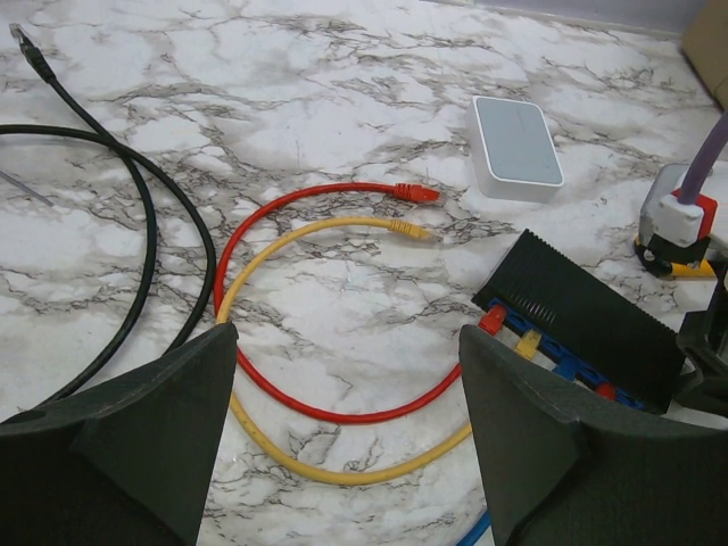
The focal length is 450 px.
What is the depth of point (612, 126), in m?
0.464
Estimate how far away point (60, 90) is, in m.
0.336
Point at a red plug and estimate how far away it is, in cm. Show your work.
Location: (407, 192)
Opposite edges: (394, 191), (439, 195)
Apparent span = sqrt((439 - 394)**2 + (195 - 191)**2) = 45 px
True span ~ 3.6 cm
Distance from the camera = focal length * true span / apparent span = 450 * 3.6 / 45 = 36.0 cm
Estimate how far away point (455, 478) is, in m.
0.265
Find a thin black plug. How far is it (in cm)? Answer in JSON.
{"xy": [31, 54], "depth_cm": 33.6}
